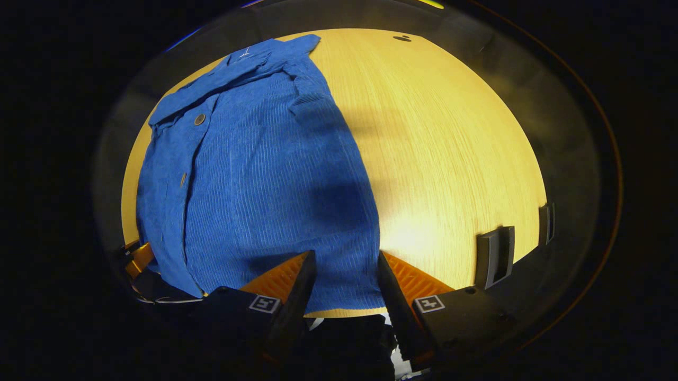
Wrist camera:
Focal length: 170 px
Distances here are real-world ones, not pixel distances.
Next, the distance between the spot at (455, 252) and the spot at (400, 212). Best guess: 7.9 centimeters.
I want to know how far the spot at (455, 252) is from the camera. I'd say 13.2 centimeters.
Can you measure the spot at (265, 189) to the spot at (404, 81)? Close to 24.9 centimeters.
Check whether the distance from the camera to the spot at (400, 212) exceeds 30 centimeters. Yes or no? No
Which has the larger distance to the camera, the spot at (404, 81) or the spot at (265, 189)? The more distant is the spot at (404, 81).
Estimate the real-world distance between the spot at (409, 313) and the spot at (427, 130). approx 19.2 centimeters
